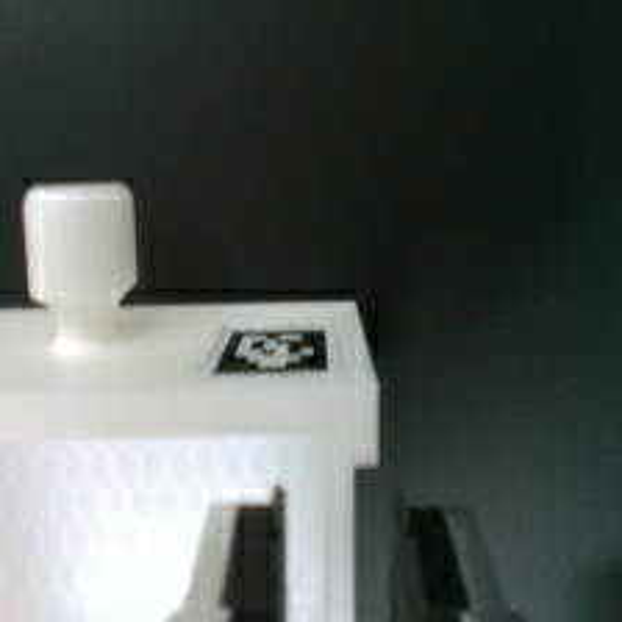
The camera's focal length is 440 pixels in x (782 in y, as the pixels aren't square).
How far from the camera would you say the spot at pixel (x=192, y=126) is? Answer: Close to 186 mm.
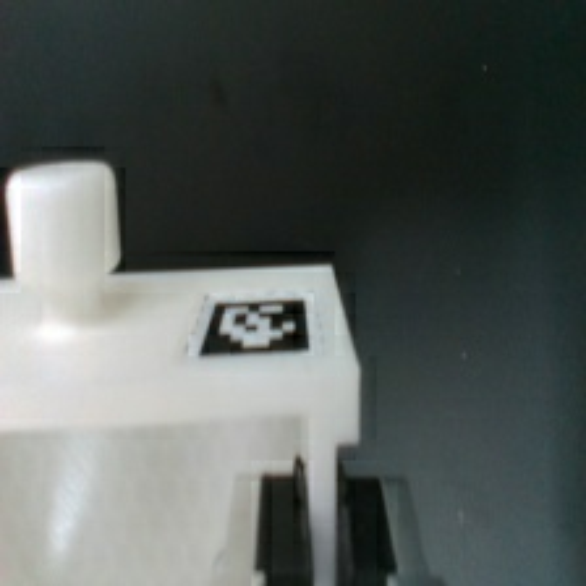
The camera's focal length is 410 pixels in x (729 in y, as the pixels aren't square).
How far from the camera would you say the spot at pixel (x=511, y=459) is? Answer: Close to 195 mm.
